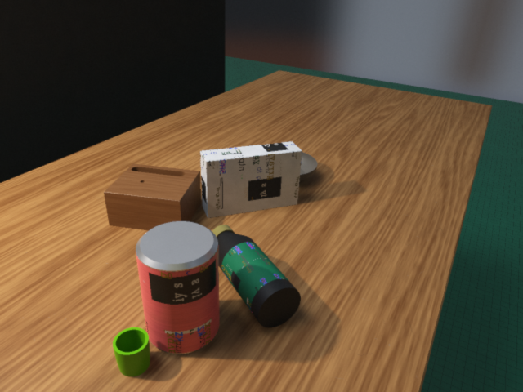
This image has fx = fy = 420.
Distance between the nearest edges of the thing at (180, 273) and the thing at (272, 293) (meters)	0.026
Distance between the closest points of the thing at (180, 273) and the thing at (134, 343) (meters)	0.008
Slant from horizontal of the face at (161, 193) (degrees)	1
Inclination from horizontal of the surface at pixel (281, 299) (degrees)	90
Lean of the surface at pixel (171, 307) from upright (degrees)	0
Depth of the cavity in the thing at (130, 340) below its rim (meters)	0.028
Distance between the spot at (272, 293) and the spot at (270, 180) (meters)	0.242
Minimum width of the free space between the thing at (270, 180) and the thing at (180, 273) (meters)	0.173
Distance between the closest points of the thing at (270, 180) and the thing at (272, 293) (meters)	0.079
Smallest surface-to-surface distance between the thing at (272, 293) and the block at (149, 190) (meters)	0.060
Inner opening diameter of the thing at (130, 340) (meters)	0.026
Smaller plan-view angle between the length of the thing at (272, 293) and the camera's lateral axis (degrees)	61
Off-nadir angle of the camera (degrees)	61
